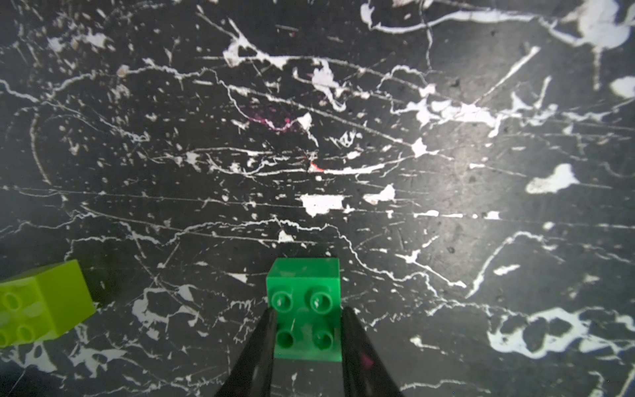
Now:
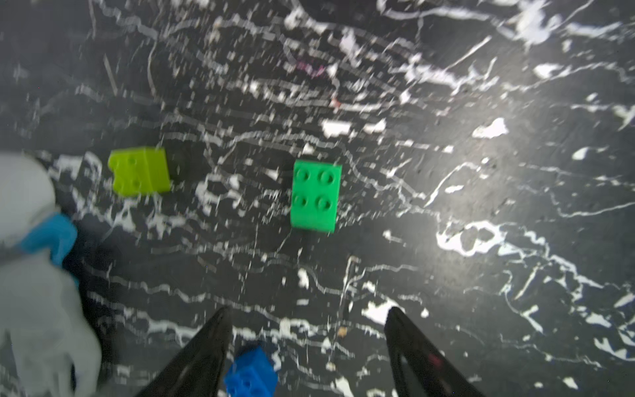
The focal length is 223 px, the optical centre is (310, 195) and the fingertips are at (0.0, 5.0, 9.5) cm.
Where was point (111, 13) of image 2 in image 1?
out of view
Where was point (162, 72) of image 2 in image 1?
[54, 150]
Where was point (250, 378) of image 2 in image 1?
out of view
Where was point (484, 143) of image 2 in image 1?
[545, 201]
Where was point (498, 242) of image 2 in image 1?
[579, 335]
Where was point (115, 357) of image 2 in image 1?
out of view
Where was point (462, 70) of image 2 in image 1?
[501, 100]
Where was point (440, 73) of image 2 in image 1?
[468, 108]
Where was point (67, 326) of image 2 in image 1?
out of view
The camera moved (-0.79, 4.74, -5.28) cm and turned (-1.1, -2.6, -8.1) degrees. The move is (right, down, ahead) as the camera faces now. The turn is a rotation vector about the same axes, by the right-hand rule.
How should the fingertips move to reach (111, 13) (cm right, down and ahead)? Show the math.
In image 1: out of view, so can't triangulate
Depth by eye ≈ 17.2 cm
Right of the camera ≈ -15.5 cm
Down from the camera ≈ -13.2 cm
From the fingertips = (right, down, depth) - fingertips = (-15.5, -13.2, 17.2) - (0.0, 5.0, 9.5) = (-15.5, -18.2, 7.7) cm
Between the fingers? no
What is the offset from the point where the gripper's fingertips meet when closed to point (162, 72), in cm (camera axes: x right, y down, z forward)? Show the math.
In image 1: (54, 150)
Lens distortion: small
Corrected for the turn = (54, 150) rotated by (1.1, 2.6, 8.1) degrees = (84, 114)
Shift in x = 84 - 162 = -78 px
Pixels from centre = 84 - 310 = -226 px
Depth = (focal length × move right - pixels from centre × move ahead) / shift = (223 × (-0.79) - (-226) × (-5.28)) / (-78) = (-176.17 - 1193.28) / (-78) = -1369.45 / (-78) = 17.6 cm
Right of the camera ≈ -11.7 cm
Down from the camera ≈ -9.1 cm
From the fingertips = (right, down, depth) - fingertips = (-11.7, -9.1, 17.6) - (0.0, 5.0, 9.5) = (-11.7, -14.1, 8.1) cm
Between the fingers? no
